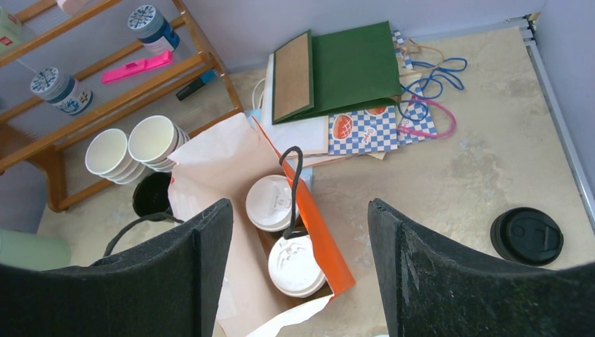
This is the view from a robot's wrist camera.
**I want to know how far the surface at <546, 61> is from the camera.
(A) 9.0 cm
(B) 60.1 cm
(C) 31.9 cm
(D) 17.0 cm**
(B)

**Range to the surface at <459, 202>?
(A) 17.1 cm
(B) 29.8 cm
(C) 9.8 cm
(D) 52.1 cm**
(D)

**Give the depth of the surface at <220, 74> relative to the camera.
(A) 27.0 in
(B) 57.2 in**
(A)

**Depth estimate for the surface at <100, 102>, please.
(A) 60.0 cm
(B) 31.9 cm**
(A)

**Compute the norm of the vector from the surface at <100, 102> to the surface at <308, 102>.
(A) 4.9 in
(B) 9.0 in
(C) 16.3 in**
(C)

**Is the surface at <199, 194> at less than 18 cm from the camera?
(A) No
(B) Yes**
(A)

